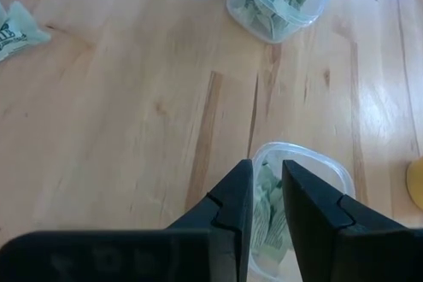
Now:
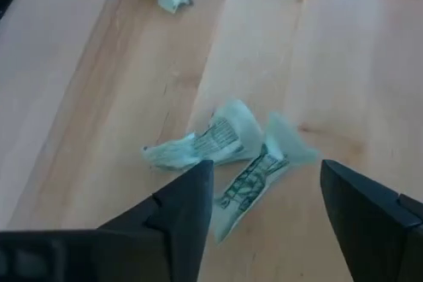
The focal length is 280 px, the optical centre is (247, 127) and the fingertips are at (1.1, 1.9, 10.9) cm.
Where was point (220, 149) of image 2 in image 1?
out of view
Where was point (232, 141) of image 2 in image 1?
out of view
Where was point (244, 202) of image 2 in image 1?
out of view
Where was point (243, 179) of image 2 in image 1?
out of view
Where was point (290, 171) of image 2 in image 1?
[29, 48]
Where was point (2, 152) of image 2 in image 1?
out of view
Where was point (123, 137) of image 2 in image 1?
out of view
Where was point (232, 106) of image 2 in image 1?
out of view
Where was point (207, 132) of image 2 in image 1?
out of view
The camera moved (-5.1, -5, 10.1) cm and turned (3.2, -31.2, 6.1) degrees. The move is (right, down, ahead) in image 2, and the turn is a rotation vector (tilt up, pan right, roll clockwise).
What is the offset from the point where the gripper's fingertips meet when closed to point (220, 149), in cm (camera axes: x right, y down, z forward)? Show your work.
In image 1: out of view, so can't triangulate
Estimated depth ≈ 12.9 cm
Right of the camera = (x - centre x) * depth / focal length = (220 - 247) * 12.9 / 280 = -1.2 cm
Down from the camera = (y - centre y) * depth / focal length = (149 - 127) * 12.9 / 280 = 1.0 cm
Offset = (right, down, depth) - fingertips = (-1.2, 1.0, 12.9) - (1.1, 1.9, 10.9) = (-2.3, -0.9, 2.0) cm
Would the fingertips close on that exact spot? no
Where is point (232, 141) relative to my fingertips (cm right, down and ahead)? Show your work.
In image 1: out of view, so can't triangulate
Estimated depth ≈ 13.0 cm
Right of the camera = (x - centre x) * depth / focal length = (232 - 247) * 13.0 / 280 = -0.7 cm
Down from the camera = (y - centre y) * depth / focal length = (141 - 127) * 13.0 / 280 = 0.7 cm
Offset = (right, down, depth) - fingertips = (-0.7, 0.7, 13.0) - (1.1, 1.9, 10.9) = (-1.8, -1.2, 2.1) cm
Would the fingertips close on that exact spot? no
